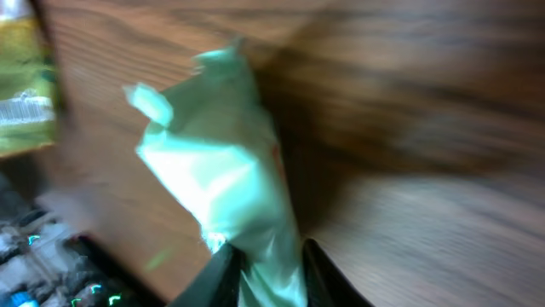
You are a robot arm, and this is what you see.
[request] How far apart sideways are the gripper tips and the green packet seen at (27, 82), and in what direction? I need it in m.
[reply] left: 0.174m
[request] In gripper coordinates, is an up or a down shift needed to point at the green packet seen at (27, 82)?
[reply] up
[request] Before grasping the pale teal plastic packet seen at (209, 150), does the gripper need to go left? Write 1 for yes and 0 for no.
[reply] 1
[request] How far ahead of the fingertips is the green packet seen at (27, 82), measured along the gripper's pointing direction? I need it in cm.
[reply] 12.6cm
